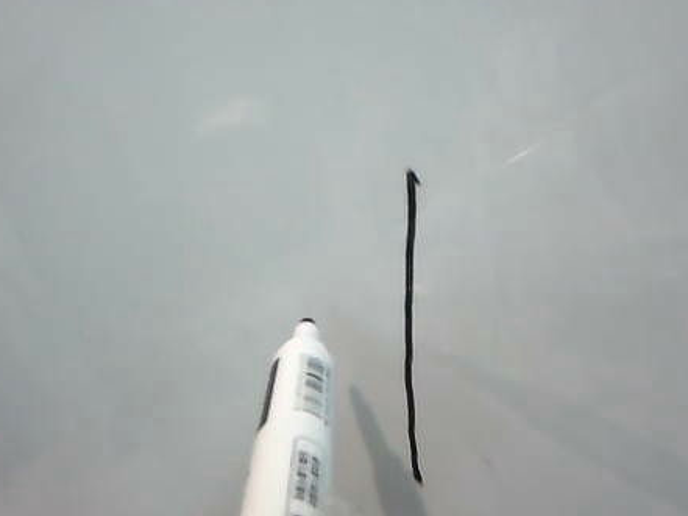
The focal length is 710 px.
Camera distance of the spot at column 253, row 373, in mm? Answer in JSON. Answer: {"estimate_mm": 263}
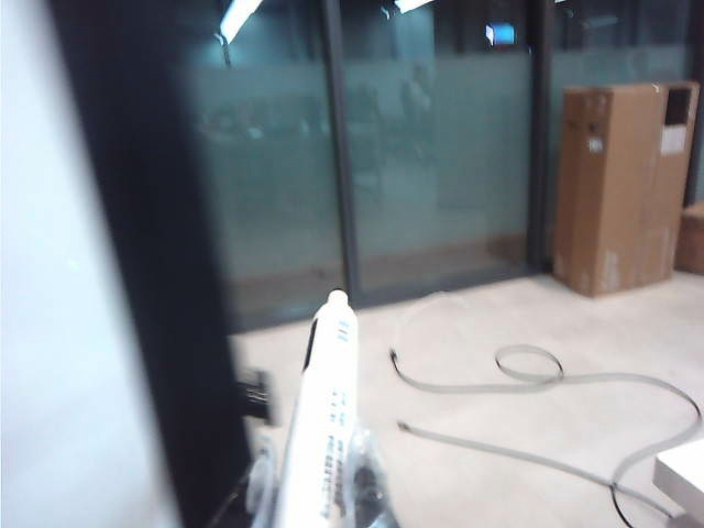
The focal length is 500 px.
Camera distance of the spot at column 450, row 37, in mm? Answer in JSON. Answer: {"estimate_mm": 2206}
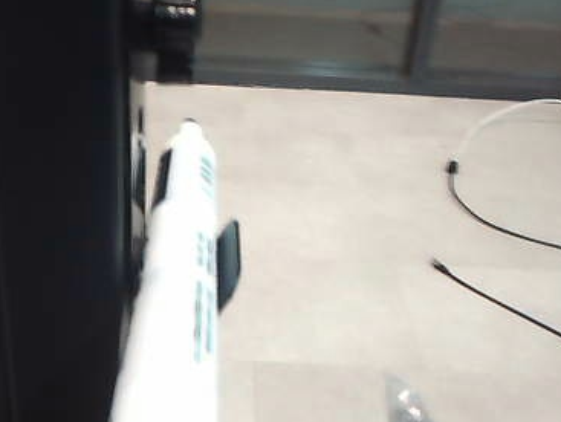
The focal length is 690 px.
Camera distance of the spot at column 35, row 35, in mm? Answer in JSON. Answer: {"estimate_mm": 91}
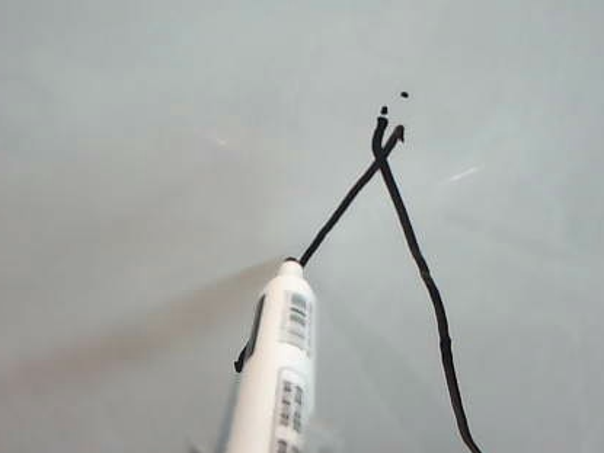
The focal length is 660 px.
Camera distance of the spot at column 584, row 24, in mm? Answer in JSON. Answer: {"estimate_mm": 144}
